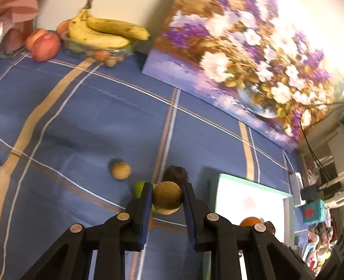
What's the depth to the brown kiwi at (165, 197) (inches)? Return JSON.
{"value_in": 4.4}
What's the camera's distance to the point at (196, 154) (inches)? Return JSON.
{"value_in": 11.3}
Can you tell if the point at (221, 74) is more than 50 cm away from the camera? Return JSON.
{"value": false}
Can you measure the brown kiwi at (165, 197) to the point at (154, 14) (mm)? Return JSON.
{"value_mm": 410}
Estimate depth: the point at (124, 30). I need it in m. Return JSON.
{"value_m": 0.275}
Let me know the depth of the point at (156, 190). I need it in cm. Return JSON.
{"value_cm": 11.5}
